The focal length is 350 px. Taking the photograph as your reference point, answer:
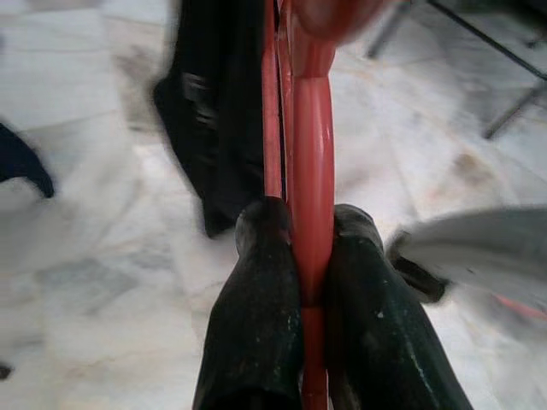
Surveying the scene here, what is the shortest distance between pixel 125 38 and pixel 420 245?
2.910 ft

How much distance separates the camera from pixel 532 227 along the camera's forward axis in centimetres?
26.6

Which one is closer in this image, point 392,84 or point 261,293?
point 261,293

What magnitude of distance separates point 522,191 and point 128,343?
1.091 metres

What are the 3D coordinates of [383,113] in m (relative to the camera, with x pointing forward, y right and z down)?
(0.958, 0.294, -0.256)

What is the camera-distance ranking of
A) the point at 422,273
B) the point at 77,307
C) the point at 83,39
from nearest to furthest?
the point at 422,273, the point at 77,307, the point at 83,39

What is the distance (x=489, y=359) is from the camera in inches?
32.49

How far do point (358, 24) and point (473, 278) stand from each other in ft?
1.010

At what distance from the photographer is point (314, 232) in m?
0.069

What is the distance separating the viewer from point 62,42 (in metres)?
0.852

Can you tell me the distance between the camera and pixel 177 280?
738 mm

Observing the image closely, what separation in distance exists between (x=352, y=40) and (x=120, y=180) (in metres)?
0.822

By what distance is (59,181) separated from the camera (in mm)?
786

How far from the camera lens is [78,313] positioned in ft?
2.288

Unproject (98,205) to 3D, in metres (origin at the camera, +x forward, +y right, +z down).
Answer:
(0.776, -0.402, 0.000)

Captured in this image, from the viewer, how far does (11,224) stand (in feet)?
2.492

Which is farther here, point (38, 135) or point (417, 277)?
point (38, 135)

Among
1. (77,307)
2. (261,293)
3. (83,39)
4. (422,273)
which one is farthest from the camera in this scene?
(83,39)

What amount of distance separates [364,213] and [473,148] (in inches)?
42.11

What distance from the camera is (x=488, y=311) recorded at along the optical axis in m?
0.848

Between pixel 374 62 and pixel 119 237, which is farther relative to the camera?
pixel 374 62

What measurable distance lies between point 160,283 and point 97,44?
62.0cm

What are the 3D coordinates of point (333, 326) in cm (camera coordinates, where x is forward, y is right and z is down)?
(6.5, 1.1, 2.3)
